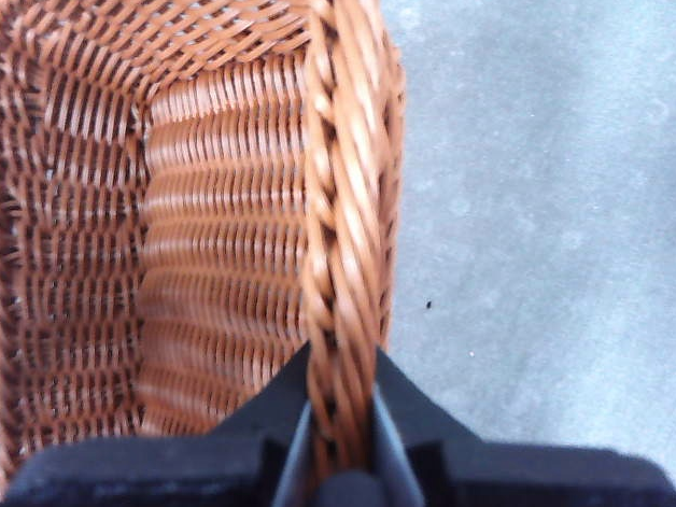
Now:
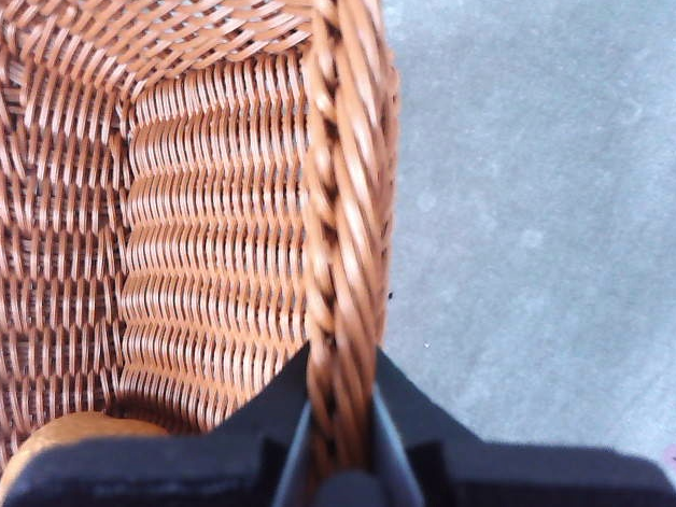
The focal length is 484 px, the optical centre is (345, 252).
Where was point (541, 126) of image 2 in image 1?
[572, 127]
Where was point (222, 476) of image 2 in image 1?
on the gripper
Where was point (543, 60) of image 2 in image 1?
[568, 62]
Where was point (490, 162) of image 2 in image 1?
[523, 164]
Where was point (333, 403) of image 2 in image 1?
on the gripper
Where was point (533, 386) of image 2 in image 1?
[584, 389]
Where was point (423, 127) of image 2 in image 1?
[451, 130]
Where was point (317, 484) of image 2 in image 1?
on the gripper
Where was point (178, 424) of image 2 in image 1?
hidden
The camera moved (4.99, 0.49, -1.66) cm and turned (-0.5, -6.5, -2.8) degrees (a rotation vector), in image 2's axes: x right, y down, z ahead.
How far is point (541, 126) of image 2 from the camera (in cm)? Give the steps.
Same point in image 1: (572, 127)
Lens distortion: small
Corrected for the turn = (572, 127) rotated by (0.5, 6.5, 2.8) degrees = (650, 128)
Shift in x = 650 - 541 = 109 px
Pixels from centre = 650 - 345 = 305 px
Depth = (focal length * move right - pixels from centre * move ahead) / shift = (484 * 4.99 - 305 * (-1.66)) / 109 = (2415.16 - (-506.3)) / 109 = 2921.46 / 109 = 26.8 cm
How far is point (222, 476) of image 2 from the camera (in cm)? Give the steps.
Same point in image 1: it moves with the camera, so can't triangulate
Depth ~ 5.3 cm
